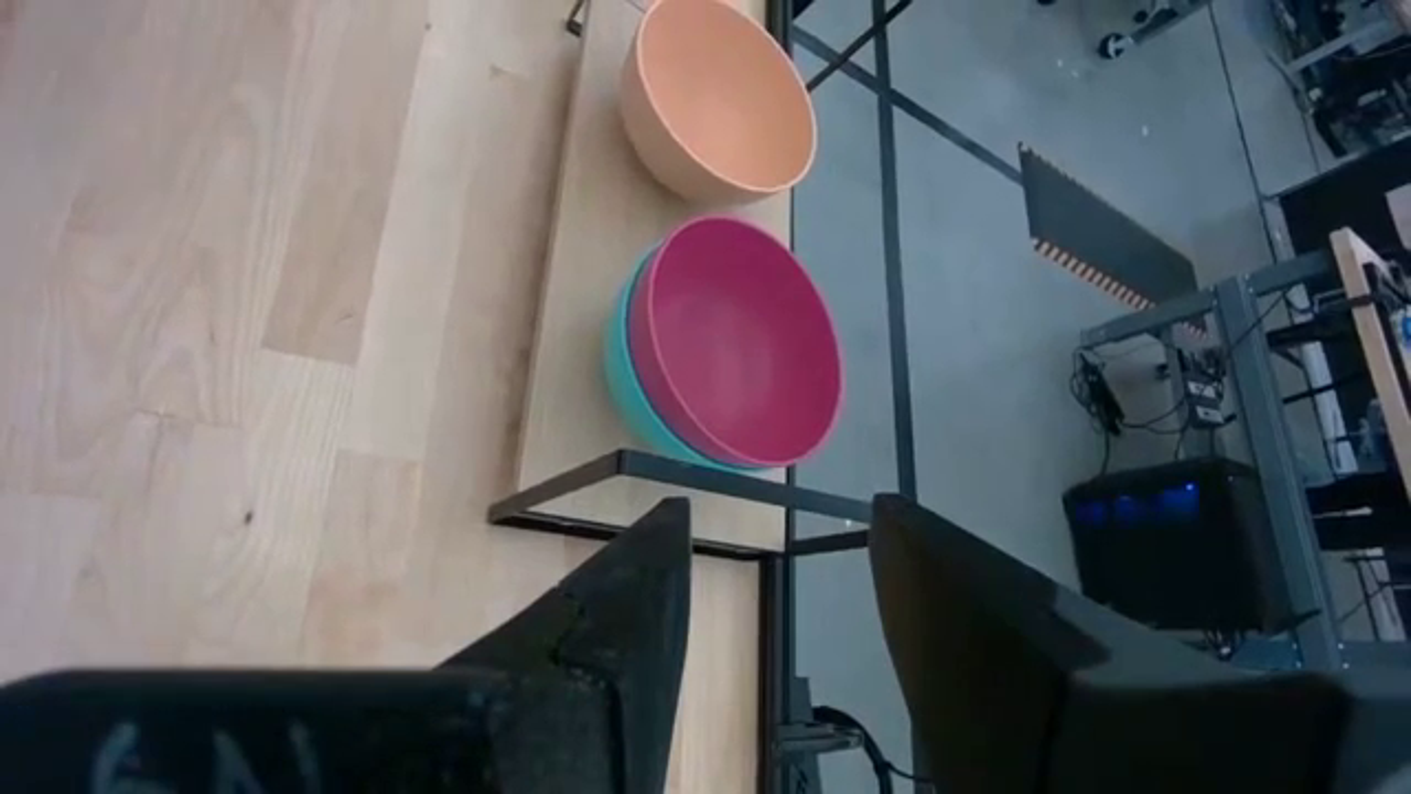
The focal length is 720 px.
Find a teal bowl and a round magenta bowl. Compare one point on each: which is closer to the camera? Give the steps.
Teal bowl: pixel (649, 428), depth ≈ 39.6 cm
Round magenta bowl: pixel (737, 360), depth ≈ 45.8 cm
Comparison: 39.6 < 45.8
Closer to the camera: teal bowl
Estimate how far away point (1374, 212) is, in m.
4.042
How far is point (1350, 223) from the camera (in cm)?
414.1
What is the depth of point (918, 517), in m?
0.095
